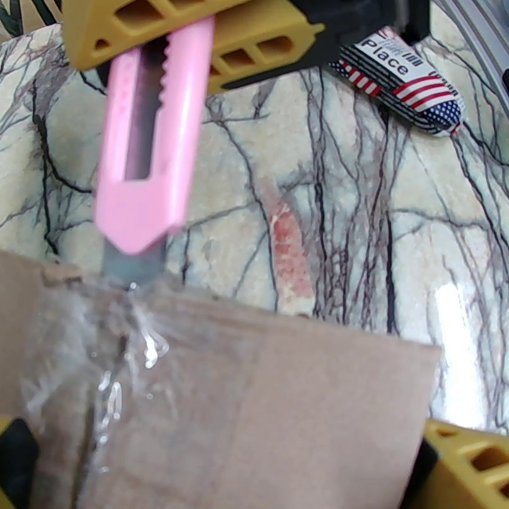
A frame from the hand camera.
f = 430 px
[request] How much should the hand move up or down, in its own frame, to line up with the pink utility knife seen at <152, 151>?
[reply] Up 0.056 metres.
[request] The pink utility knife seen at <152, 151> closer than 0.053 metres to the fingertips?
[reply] No.
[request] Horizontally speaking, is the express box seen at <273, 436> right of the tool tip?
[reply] Yes.
